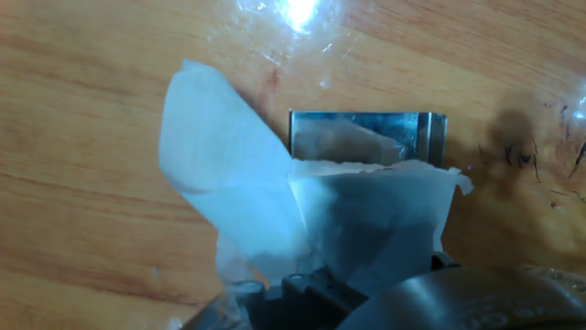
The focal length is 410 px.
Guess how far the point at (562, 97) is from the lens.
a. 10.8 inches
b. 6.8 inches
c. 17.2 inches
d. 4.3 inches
a
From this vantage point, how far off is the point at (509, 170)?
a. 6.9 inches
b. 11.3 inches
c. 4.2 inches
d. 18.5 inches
b
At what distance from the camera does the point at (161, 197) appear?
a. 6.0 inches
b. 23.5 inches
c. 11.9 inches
c
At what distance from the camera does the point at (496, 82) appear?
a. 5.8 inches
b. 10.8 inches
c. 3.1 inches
b
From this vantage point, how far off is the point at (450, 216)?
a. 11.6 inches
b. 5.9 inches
a
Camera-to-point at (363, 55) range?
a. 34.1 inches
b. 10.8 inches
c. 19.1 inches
b
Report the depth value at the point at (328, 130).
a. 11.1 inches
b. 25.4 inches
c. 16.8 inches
a
